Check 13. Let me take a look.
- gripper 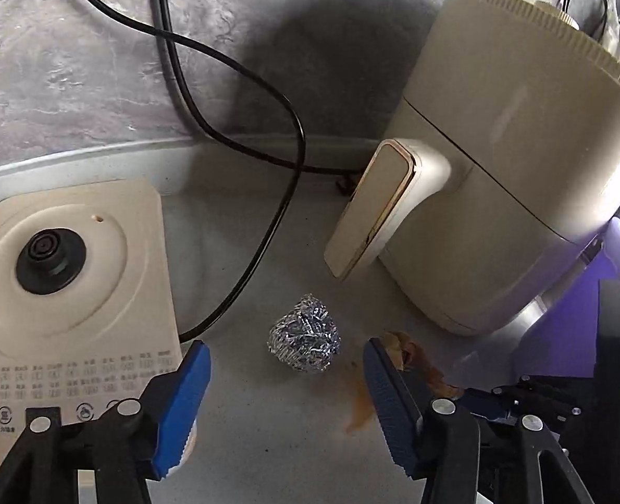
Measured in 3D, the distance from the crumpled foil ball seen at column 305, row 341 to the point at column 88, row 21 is 26.3 cm.
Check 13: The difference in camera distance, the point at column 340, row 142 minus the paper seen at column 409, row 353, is 12.7 cm.
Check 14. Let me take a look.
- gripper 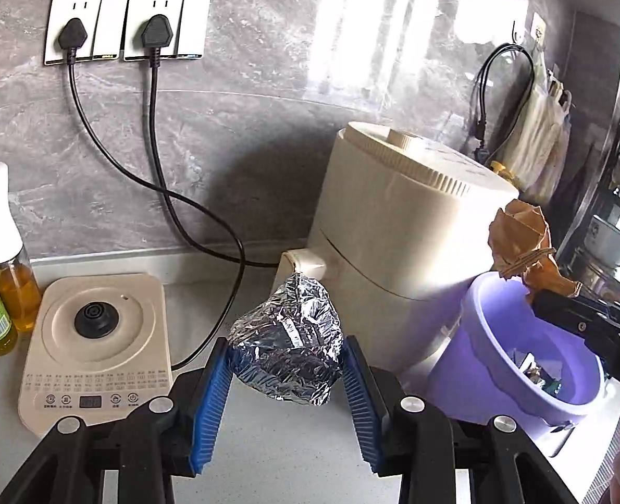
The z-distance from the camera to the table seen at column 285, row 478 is 24.3 cm.
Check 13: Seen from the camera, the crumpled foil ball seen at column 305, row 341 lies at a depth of 17.9 cm.
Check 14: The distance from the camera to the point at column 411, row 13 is 34.7 cm.
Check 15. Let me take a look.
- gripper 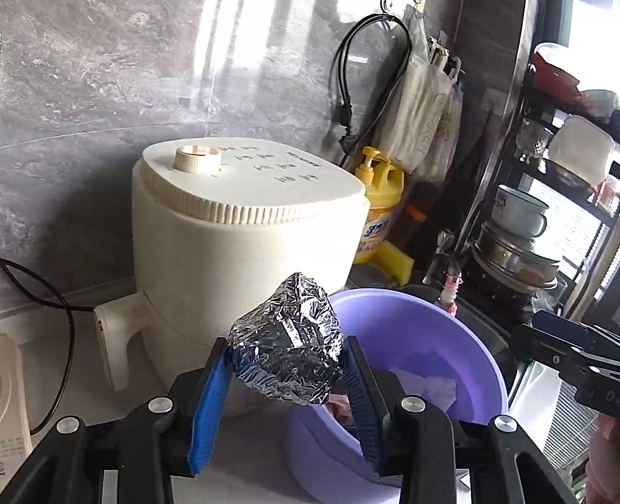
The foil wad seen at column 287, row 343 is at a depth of 11.3 cm.
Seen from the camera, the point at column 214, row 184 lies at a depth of 21.5 cm.
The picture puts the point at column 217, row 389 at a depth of 9.3 cm.
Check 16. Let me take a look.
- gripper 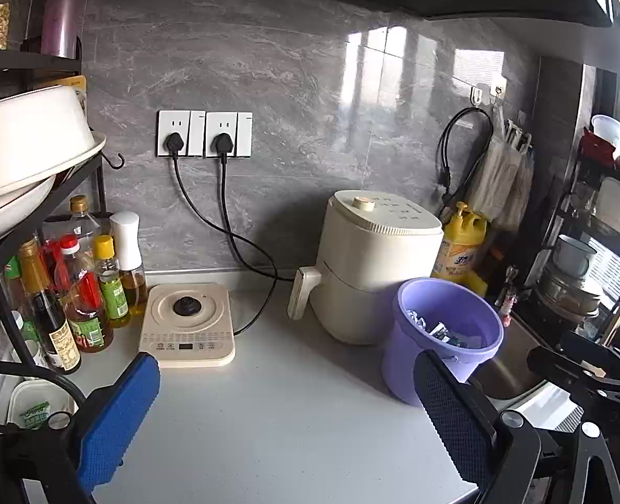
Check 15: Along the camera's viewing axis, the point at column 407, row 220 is 74.5 cm out.
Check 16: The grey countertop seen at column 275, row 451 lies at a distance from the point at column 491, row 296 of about 77.5 cm.
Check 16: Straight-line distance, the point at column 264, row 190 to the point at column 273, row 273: 19.9 cm.
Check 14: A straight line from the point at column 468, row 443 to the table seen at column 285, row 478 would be 24.7 cm long.
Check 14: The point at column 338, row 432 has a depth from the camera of 29.7 cm.
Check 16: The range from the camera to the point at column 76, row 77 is 36.7 cm.
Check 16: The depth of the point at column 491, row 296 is 85.7 cm.
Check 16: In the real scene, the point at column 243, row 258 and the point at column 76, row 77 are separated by 50.7 cm, point to point.
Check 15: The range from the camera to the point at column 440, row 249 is 63.9 cm.
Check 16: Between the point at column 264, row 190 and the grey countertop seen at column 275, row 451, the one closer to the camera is the grey countertop seen at column 275, row 451.
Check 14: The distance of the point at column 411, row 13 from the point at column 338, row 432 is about 54.3 cm.
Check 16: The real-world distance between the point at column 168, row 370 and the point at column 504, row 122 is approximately 97.6 cm.
